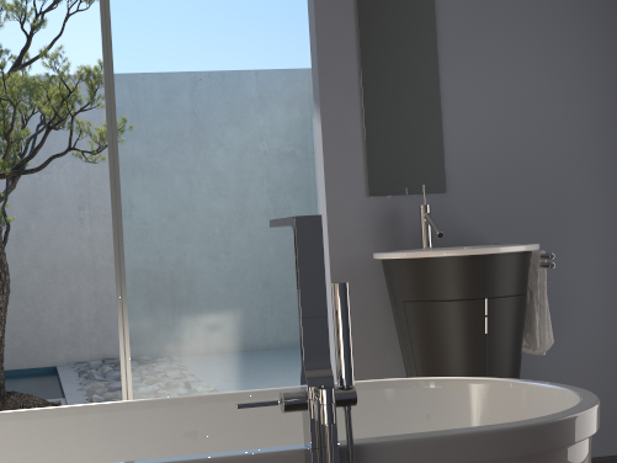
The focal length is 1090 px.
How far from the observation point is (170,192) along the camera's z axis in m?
4.59

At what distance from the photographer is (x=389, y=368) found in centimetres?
470

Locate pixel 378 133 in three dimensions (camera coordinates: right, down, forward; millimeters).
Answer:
(299, -420, 4702)

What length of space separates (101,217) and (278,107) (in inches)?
232

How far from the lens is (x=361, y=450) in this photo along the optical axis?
6.99ft

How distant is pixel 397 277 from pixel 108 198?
6.52 meters

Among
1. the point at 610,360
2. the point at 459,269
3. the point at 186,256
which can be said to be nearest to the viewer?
the point at 459,269

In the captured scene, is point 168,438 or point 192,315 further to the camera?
point 192,315

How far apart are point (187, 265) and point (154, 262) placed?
0.47 feet

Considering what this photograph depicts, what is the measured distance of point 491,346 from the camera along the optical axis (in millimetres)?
4125

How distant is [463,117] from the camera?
4.81m

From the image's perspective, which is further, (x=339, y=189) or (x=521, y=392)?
(x=339, y=189)

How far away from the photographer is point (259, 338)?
4.68m

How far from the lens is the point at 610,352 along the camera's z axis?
4.97 meters

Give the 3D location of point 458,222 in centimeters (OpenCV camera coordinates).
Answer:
(65, -4, 480)

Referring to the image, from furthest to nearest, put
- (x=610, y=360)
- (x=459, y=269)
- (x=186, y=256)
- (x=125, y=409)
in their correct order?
(x=610, y=360), (x=186, y=256), (x=459, y=269), (x=125, y=409)

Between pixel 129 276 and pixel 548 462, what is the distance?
2.58 m

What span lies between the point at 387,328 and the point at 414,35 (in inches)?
50.1

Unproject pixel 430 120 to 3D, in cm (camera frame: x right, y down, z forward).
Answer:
(53, -48, 476)

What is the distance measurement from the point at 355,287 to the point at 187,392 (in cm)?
84

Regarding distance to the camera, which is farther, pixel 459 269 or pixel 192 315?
pixel 192 315

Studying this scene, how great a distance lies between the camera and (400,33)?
15.5 feet

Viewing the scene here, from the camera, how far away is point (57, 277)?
1017 cm
